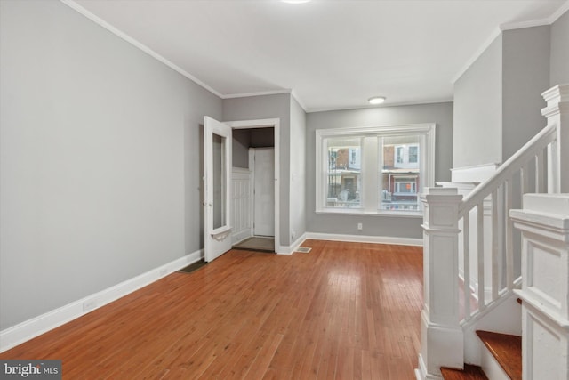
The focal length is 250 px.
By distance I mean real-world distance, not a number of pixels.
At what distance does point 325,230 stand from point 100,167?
4.00 m

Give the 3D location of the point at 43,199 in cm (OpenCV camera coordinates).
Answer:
(-192, 8, 199)

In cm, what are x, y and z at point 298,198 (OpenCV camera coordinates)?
(26, 17, 479)

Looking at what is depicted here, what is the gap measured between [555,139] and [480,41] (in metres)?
1.84

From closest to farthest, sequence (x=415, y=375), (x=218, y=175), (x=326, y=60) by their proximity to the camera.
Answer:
(x=415, y=375)
(x=326, y=60)
(x=218, y=175)

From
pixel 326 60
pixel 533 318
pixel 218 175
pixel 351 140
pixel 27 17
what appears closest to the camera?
pixel 533 318

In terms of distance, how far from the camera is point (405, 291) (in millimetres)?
2799

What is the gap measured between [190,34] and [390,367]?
11.2ft

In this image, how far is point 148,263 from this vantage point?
296 centimetres

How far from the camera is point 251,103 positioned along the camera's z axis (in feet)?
14.3

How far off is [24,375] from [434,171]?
555 centimetres

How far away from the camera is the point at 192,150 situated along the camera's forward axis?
3734 millimetres

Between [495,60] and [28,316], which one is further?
[495,60]

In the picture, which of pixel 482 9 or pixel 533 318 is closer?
pixel 533 318

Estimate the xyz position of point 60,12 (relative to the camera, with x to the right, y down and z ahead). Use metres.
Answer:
(-1.87, -1.48, 2.09)

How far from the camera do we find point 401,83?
3.86 metres

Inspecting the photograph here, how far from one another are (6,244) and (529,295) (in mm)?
2871

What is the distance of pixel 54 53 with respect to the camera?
2061mm

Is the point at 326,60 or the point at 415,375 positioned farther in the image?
the point at 326,60

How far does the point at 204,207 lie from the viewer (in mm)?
3959

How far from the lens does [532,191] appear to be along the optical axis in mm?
2090

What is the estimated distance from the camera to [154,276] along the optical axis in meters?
3.03

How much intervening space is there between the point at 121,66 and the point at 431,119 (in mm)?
4900
